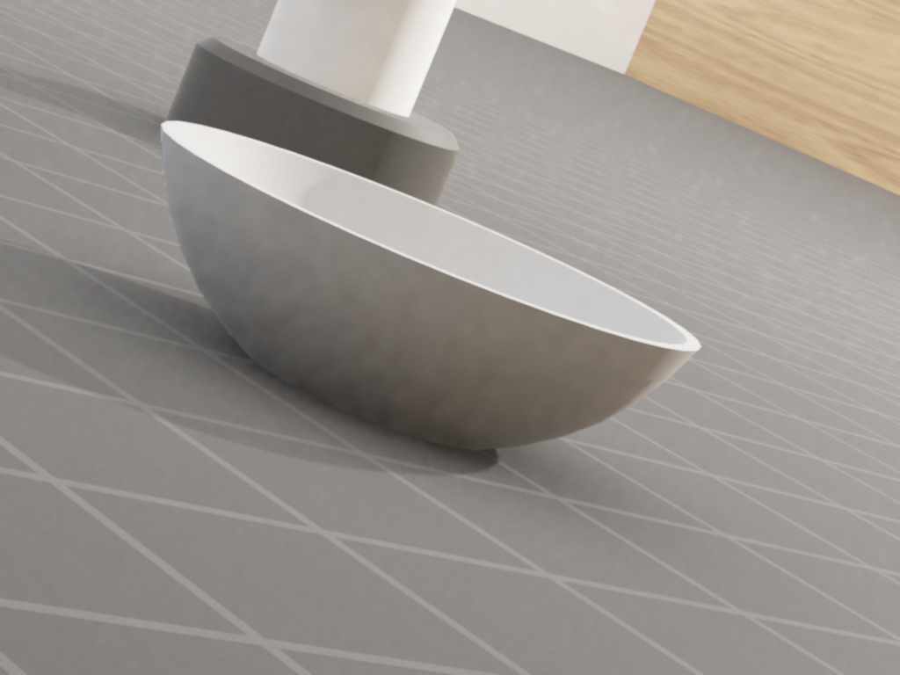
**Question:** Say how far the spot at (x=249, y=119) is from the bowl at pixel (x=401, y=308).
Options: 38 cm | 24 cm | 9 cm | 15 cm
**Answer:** 38 cm

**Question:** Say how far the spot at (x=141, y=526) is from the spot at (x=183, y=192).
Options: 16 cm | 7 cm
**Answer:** 16 cm

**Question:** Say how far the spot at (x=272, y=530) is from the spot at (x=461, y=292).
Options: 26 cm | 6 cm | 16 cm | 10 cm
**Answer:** 10 cm

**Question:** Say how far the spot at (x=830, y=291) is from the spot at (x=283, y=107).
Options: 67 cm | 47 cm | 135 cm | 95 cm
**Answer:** 67 cm

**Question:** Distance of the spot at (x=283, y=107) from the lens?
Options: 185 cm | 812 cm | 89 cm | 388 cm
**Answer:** 89 cm

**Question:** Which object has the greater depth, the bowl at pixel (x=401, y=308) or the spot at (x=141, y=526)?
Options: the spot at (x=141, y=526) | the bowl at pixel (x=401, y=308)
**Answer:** the bowl at pixel (x=401, y=308)

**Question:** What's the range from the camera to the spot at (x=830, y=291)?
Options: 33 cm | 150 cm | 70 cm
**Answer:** 150 cm

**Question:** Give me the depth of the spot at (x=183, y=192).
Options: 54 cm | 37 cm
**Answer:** 54 cm

